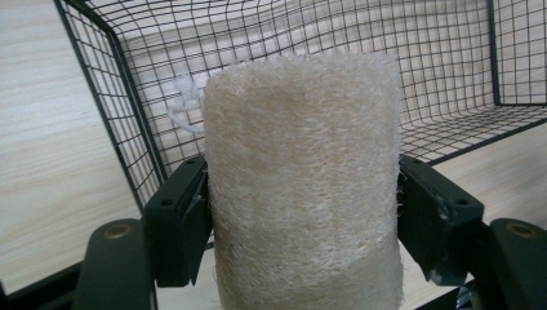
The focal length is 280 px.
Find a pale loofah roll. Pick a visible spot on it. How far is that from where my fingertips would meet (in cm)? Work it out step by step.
Where the fingertips would meet: at (297, 173), depth: about 11.4 cm
Pale loofah roll: at (301, 113), depth: about 6.3 cm
Forward = object depth - fingertip depth = 6.3 - 11.4 = -5.1 cm
Right of the fingertips: about -0.3 cm
Down from the fingertips: about -1.7 cm
Distance = sqrt(forward^2 + right^2 + down^2) = sqrt((-5.1)^2 + (-0.3)^2 + (-1.7)^2) = 5.4 cm
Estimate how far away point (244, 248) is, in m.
0.074
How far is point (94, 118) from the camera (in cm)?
20.8
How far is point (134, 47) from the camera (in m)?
0.209
